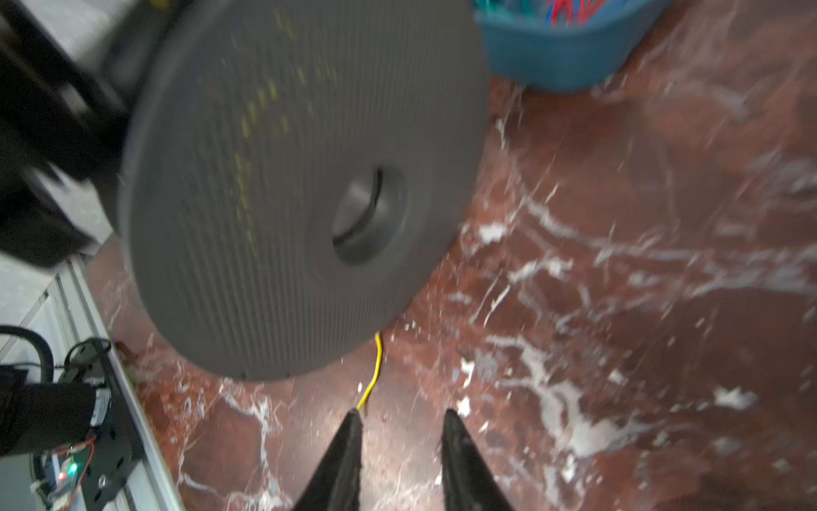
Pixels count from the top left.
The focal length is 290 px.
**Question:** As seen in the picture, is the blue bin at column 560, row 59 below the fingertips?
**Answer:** no

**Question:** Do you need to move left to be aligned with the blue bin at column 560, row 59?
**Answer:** no

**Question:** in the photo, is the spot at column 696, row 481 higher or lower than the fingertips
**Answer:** lower

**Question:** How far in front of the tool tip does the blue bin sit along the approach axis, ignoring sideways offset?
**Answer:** ~188 mm

